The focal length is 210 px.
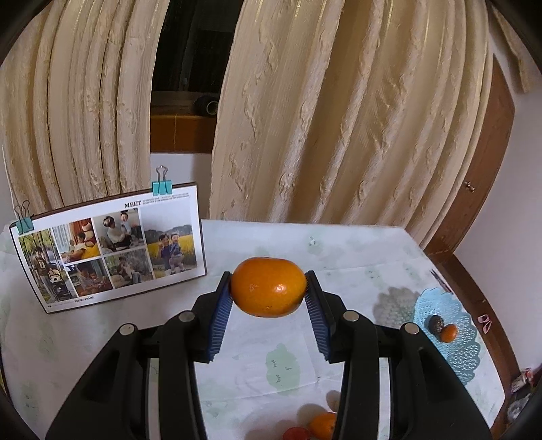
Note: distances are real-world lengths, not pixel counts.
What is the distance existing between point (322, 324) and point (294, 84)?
502 millimetres

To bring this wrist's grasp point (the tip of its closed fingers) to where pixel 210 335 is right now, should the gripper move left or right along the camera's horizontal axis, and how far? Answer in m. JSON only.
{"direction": "left", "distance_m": 0.022}

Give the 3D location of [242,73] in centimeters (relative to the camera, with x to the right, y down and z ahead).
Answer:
(-6.3, -35.7, 40.1)

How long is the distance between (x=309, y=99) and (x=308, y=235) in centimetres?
31.2

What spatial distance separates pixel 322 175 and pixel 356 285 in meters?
0.349

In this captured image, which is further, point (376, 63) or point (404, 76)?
point (376, 63)

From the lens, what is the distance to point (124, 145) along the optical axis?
38.4cm

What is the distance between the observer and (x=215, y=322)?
0.078m

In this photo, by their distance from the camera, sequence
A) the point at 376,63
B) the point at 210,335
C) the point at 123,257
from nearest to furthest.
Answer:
the point at 210,335 < the point at 123,257 < the point at 376,63

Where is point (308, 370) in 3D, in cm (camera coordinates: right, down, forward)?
(5.1, 18.9, 21.6)

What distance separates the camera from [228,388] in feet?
0.593

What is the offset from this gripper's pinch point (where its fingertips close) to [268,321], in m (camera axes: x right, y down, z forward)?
(0.000, 0.103, 0.138)

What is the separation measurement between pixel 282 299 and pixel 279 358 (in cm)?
18.9

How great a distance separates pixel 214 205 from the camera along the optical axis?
60.3 cm

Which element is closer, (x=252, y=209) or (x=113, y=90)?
(x=113, y=90)

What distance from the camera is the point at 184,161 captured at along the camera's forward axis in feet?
1.907

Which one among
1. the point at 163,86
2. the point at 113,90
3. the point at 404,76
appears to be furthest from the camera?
the point at 163,86

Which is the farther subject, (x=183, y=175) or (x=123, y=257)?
(x=183, y=175)

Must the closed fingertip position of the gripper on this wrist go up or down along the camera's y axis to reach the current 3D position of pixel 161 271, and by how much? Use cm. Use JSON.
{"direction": "down", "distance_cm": 3.3}

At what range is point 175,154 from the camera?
55.9cm

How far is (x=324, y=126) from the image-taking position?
0.539 metres

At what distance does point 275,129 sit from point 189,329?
51.1 centimetres

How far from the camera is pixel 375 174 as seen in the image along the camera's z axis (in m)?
0.603

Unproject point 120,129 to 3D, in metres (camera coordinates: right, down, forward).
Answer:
(-0.347, -0.220, 0.358)

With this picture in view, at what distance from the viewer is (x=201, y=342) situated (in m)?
0.066

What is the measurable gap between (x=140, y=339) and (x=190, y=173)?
0.616 m

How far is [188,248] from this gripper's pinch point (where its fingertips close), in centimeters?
18.5
